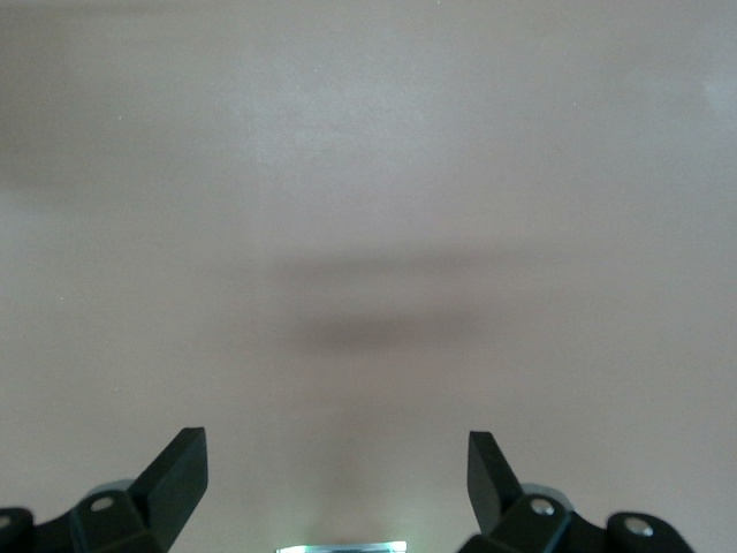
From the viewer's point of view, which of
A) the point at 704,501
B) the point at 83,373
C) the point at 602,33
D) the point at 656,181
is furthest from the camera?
the point at 704,501

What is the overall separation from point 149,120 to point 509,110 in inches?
16.93

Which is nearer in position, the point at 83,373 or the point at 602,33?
the point at 602,33

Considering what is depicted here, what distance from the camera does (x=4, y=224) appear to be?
1.804 ft

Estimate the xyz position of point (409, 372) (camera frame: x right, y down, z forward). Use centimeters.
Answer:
(5.1, 12.7, 59.9)

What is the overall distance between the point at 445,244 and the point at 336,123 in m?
0.198

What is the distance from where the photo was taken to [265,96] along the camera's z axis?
523 millimetres

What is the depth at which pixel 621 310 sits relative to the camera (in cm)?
58.6

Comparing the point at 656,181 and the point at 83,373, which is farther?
the point at 83,373

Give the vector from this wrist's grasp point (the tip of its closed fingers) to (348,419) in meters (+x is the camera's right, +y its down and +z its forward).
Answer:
(-0.021, 0.135, 0.448)

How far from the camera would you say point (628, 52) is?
1.702ft

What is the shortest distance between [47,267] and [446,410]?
55.3 cm

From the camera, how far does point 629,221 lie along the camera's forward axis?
0.561 m

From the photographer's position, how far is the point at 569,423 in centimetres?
61.9

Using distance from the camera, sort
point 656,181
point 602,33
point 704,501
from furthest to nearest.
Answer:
1. point 704,501
2. point 656,181
3. point 602,33

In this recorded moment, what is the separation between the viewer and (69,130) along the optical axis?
0.528 metres

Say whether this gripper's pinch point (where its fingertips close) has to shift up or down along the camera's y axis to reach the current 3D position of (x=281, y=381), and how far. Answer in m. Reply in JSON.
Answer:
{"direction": "down", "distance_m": 0.080}

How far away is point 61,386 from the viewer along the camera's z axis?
23.44 inches

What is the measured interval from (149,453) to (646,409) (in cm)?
69.8

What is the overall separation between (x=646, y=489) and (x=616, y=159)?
0.476 m

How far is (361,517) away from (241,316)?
344mm

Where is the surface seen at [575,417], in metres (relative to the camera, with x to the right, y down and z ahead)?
(0.284, 0.194, 0.617)

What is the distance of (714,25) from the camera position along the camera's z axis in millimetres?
514

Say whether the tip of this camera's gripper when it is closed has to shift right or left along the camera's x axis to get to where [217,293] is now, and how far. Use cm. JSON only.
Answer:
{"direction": "left", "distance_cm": 18.8}

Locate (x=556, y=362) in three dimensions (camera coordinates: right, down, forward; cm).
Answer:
(25.0, 11.4, 60.0)

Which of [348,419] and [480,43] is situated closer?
[480,43]

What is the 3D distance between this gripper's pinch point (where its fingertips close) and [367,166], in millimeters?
426
